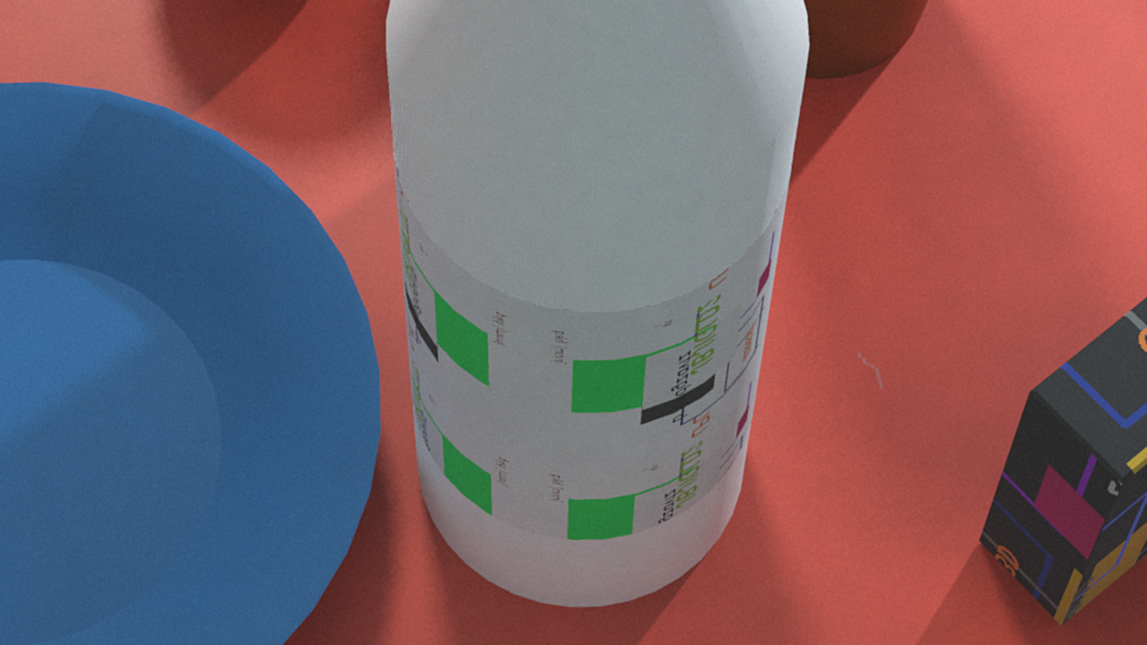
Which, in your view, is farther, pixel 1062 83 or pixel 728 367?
pixel 1062 83

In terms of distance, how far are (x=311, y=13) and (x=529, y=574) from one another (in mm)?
166

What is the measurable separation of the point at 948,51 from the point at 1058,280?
0.223ft

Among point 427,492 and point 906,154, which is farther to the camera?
point 906,154

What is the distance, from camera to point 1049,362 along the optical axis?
2.439 feet

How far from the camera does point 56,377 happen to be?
733 mm

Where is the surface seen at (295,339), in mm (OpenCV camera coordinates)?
(-64, 4, 727)

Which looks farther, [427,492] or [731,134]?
[427,492]

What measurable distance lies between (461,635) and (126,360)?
4.08 inches

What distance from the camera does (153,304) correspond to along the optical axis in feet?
2.44

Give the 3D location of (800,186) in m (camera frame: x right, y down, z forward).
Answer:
(0.055, -0.033, 0.763)

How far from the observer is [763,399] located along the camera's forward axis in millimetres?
738

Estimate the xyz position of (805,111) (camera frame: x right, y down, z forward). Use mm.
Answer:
(57, -52, 773)

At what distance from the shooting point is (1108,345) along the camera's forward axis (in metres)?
0.65

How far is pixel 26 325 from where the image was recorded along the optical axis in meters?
0.74

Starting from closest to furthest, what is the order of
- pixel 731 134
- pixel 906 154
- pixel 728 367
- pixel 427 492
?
pixel 731 134, pixel 728 367, pixel 427 492, pixel 906 154

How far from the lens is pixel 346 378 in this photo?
28.20 inches

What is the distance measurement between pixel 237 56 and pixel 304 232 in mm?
68

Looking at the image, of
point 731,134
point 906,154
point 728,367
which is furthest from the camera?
point 906,154

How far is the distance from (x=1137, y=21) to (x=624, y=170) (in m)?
0.28

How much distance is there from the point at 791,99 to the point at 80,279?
246 mm

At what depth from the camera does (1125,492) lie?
0.65m

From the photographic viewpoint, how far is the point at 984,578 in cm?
71.9
